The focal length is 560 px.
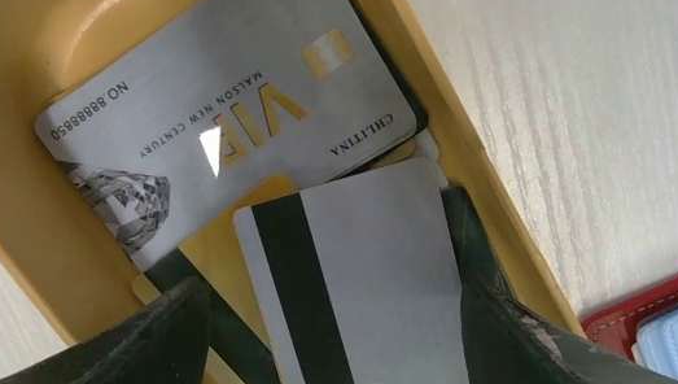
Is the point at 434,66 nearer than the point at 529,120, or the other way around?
the point at 434,66

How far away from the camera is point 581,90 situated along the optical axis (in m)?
0.15

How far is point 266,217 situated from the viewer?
148mm

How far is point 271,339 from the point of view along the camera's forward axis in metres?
0.15

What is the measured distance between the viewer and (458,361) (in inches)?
6.12

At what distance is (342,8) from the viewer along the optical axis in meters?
0.14

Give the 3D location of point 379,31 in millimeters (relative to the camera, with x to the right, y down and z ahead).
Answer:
(10, -40, 143)

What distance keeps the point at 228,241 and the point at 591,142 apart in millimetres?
104

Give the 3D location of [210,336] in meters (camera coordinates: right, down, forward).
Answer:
(-0.037, 0.042, 0.161)

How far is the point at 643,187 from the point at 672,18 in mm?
44

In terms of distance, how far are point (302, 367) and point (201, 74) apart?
8.5 cm

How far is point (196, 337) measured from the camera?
13.2 centimetres

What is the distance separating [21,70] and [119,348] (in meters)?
0.09

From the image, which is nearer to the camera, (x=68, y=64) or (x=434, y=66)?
(x=434, y=66)

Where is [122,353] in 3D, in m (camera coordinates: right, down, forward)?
(-0.036, 0.027, 0.092)

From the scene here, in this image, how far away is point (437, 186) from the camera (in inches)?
5.73

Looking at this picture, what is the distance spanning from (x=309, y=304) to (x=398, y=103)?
0.193 ft

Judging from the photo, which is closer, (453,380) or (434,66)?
(434,66)

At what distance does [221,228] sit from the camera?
157 millimetres

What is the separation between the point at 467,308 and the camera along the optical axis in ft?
0.45
